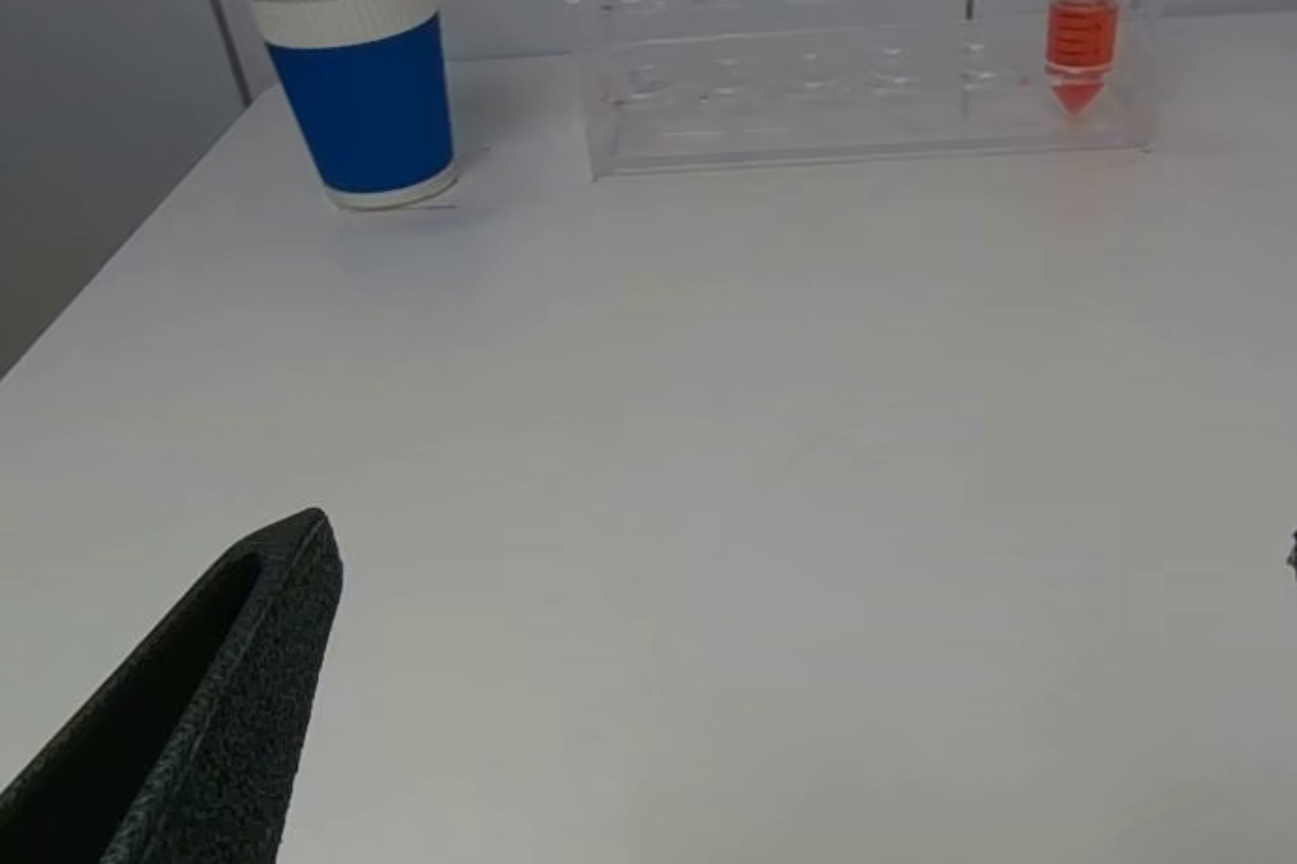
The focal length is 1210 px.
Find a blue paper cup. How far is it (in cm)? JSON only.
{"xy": [347, 30], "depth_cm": 46.5}
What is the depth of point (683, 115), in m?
0.54
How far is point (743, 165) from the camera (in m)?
0.52
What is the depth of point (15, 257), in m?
0.82
